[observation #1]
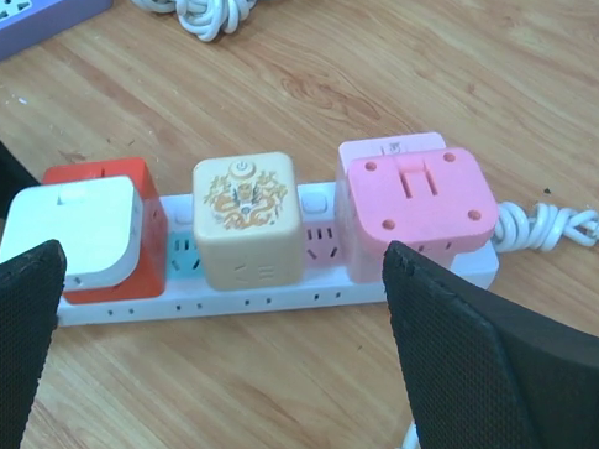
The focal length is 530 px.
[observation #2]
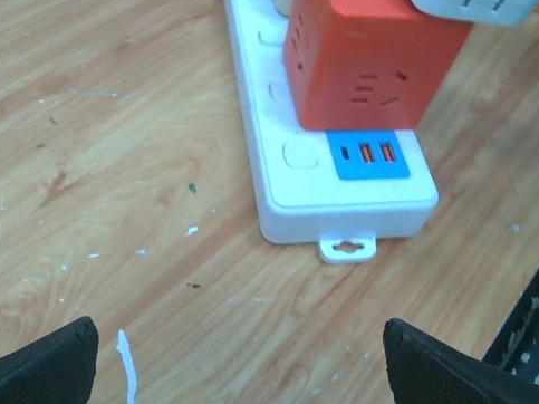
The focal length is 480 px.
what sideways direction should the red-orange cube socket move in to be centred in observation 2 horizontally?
left
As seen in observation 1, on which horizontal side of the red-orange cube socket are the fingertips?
right
